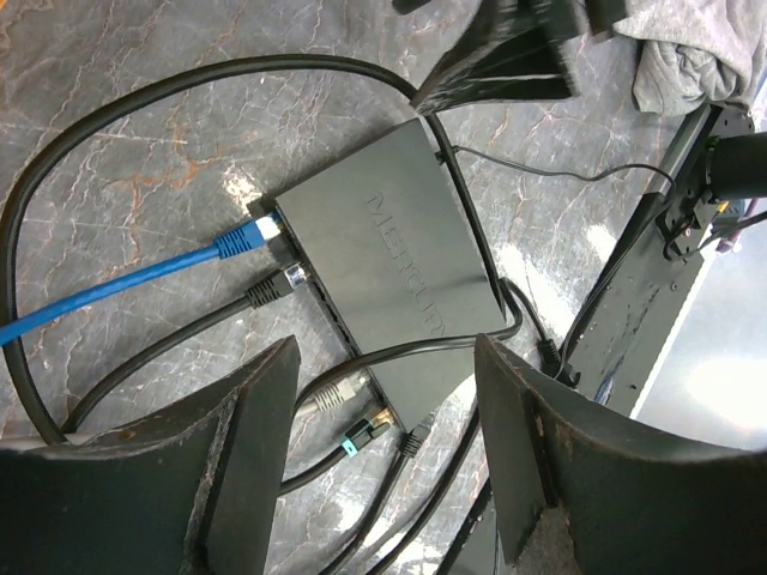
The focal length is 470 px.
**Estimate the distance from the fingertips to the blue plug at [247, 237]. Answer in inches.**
Approx. 4.5 inches

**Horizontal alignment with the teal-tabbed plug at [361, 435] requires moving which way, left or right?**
Left

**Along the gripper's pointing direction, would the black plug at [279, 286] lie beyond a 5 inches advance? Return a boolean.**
False

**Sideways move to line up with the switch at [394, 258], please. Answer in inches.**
0.2 inches right

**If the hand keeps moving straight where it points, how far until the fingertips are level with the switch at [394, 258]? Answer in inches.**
Approx. 4.1 inches

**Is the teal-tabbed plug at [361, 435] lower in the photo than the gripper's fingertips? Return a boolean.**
True

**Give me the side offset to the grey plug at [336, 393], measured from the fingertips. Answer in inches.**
1.1 inches left

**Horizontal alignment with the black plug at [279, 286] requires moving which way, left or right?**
Left

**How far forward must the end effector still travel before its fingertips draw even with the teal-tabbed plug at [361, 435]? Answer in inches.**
Approx. 1.2 inches

